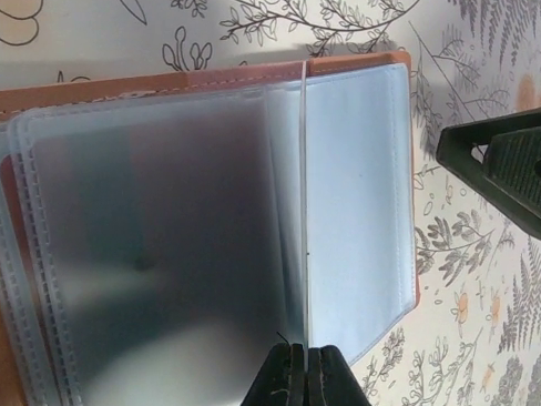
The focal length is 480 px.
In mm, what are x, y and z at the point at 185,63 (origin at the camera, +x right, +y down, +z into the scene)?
(-20, -32, 113)

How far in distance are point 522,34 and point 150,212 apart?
27.4 cm

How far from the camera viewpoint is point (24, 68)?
8.8 centimetres

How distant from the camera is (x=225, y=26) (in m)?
0.120

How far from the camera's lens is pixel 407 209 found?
17.6cm

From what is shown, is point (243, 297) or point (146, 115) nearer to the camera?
point (146, 115)

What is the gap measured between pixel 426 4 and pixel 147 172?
5.84 inches

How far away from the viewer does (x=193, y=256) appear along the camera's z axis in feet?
0.359

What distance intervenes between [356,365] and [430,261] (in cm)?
6.6

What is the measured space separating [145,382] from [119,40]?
7.2 cm

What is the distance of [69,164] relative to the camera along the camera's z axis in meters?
0.087

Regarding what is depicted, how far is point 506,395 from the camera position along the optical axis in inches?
13.13

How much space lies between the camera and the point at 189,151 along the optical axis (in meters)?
0.105

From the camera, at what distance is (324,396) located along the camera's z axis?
0.232 feet

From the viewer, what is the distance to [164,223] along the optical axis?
0.338ft

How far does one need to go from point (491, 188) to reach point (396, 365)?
86 mm

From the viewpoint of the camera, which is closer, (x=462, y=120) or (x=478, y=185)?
(x=478, y=185)

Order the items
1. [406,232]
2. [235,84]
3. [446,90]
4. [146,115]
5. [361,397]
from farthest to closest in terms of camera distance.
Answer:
[446,90], [406,232], [235,84], [146,115], [361,397]

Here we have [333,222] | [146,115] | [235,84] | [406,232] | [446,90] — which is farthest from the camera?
[446,90]

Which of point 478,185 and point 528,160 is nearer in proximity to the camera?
point 528,160

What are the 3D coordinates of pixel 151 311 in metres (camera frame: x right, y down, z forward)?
(-0.025, 0.023, 0.103)

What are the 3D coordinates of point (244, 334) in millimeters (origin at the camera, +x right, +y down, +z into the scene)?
(-6, 33, 123)

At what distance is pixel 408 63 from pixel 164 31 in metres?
0.111
